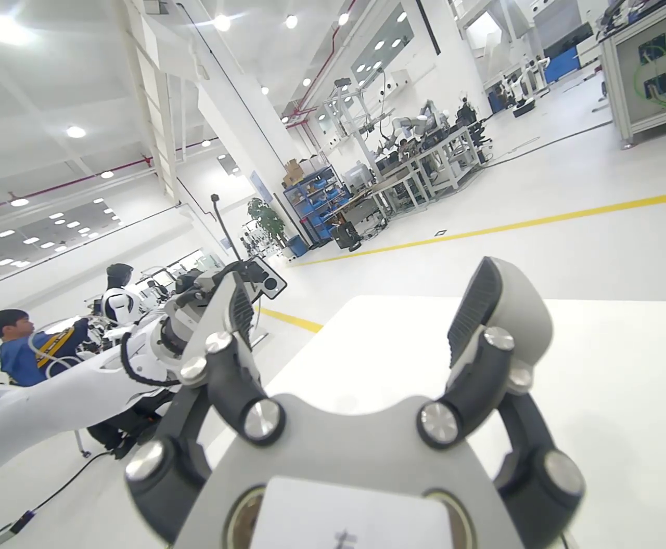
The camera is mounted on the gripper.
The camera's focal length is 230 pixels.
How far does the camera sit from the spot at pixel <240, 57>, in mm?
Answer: approx. 4818 mm
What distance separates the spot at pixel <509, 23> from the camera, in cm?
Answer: approx. 462.1 cm
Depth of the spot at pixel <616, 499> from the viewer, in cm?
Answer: approx. 20.0 cm
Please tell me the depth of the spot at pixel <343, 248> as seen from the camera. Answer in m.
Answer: approx. 4.171 m
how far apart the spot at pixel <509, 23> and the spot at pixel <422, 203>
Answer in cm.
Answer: approx. 425.5 cm
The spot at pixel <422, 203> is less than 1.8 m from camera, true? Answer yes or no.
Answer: no
